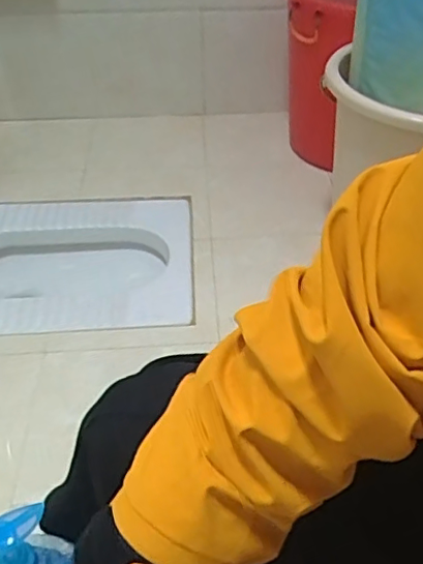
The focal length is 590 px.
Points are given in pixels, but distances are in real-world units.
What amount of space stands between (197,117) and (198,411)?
4.470 ft

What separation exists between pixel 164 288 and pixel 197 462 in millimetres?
876

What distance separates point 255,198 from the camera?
1323 mm

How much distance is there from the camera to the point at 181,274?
47.29 inches

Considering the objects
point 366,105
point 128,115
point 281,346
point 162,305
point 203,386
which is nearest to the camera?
point 281,346

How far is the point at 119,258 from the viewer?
128.3 centimetres

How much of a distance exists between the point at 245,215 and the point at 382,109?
1.487 feet

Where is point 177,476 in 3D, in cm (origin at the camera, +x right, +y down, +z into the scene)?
(-1.7, 10.0, 30.8)

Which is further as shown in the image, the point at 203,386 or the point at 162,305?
the point at 162,305

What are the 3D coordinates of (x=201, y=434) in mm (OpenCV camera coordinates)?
(-5, 78, 305)

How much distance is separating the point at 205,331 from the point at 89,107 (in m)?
0.798

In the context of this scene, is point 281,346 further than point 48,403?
No

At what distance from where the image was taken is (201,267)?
115.6 cm

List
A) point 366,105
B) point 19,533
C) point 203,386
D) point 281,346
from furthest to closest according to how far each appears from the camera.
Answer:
1. point 366,105
2. point 19,533
3. point 203,386
4. point 281,346

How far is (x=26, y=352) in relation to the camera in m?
1.012

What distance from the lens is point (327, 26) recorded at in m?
1.112

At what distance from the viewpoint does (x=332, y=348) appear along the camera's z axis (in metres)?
0.245

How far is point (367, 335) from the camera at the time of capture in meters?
0.246

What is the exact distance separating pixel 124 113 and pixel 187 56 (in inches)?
8.93

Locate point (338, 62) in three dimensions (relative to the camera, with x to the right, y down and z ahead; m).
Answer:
(0.216, -0.371, 0.988)

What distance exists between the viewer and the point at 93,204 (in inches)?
51.21

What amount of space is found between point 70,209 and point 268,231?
424 millimetres

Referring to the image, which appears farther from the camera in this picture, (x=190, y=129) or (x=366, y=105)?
(x=190, y=129)
